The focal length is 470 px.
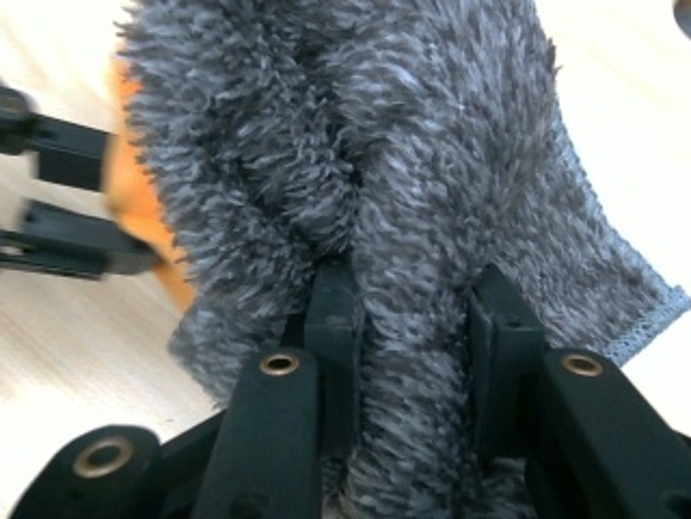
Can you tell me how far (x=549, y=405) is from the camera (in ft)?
0.215

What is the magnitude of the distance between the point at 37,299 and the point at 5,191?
5.7 cm

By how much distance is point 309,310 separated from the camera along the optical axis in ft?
0.261

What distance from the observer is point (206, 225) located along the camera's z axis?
3.23 inches

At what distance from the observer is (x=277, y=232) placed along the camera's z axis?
8.7 centimetres

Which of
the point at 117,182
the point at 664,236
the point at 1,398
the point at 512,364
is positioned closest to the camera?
the point at 512,364

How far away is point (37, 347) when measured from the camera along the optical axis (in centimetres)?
19.8

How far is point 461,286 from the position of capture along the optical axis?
83 mm

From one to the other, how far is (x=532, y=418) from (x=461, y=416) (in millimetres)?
12

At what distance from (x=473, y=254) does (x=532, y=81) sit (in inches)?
1.31

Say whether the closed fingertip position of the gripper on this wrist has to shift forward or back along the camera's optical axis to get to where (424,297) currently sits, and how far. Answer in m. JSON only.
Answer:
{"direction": "back", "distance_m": 0.030}

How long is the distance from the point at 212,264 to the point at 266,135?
0.025 m

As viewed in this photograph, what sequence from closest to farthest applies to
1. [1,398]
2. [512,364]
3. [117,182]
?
[512,364] → [117,182] → [1,398]

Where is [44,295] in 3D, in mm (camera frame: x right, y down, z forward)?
(-128, 15, 205)

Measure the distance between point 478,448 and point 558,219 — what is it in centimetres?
6.4

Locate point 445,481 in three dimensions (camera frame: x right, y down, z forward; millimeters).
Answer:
(17, 38, 79)

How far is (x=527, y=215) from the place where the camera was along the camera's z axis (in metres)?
0.115

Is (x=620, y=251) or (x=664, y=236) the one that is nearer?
(x=620, y=251)

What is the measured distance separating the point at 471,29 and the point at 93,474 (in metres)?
0.085

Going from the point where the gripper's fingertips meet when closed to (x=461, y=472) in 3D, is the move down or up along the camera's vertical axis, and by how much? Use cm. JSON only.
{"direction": "down", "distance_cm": 3.1}

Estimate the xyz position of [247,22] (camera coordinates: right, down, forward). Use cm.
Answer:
(-1.6, -3.8, 7.6)

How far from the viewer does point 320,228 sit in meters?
0.088

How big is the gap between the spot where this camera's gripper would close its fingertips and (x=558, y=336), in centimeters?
4.2

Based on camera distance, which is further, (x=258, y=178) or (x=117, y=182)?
(x=117, y=182)

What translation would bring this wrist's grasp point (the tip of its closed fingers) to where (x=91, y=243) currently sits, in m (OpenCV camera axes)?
(-0.081, -0.011, 0.015)

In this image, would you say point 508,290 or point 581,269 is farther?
point 581,269

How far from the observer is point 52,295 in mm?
205
